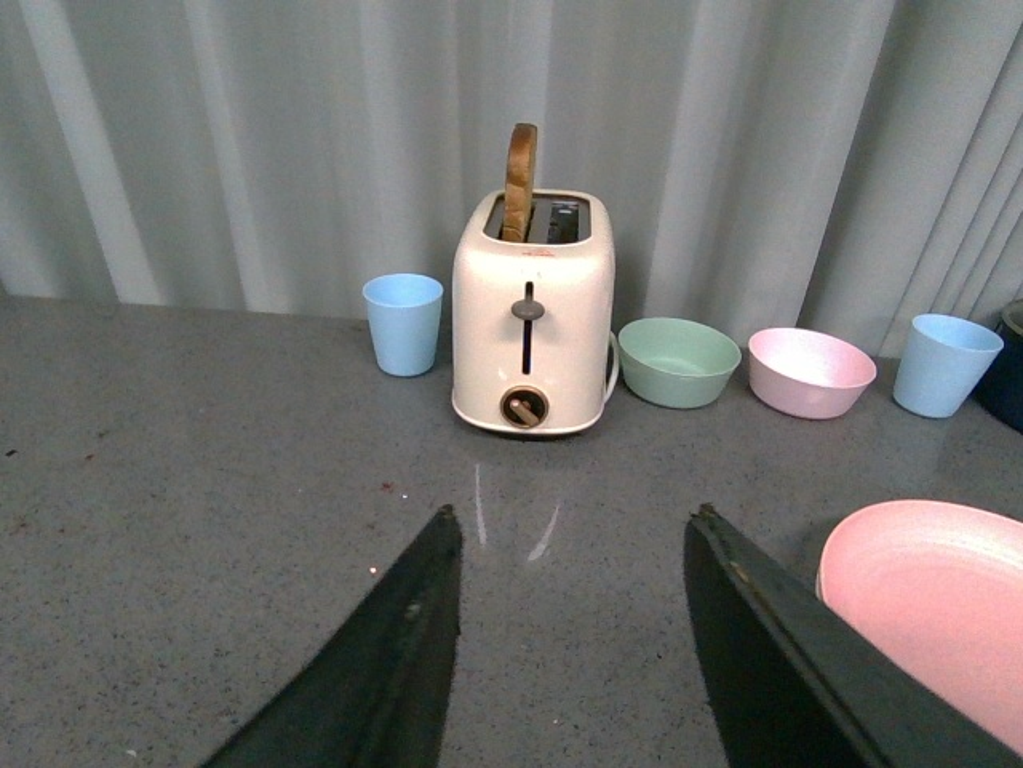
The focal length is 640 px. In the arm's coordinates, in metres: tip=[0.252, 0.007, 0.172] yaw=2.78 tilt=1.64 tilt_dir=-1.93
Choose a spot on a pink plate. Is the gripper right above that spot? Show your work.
Pink plate: pixel (921, 575)
Where the gripper would land: below the picture
Error right in the picture ≈ 0.276 m
Error up in the picture ≈ 0.250 m
Picture right, in the arm's axes = (cos(yaw), sin(yaw)) = (cos(2.78), sin(2.78)) = (-0.935, 0.354)
Picture up, in the arm's axes = (-sin(yaw), cos(yaw)) = (-0.354, -0.935)
Move = error right × picture right + error up × picture up = 0.276 × (-0.935, 0.354) + 0.250 × (-0.354, -0.935) = (-0.347, -0.136) m
New position = tip + move = (0.252, 0.007) + (-0.347, -0.136) = (-0.095, -0.129) m
Distance to move = √((-0.347)² + (-0.136)²) = 0.373 m
Lined up (within 0.02 m)? 0.373 ≥ 0.02, so no
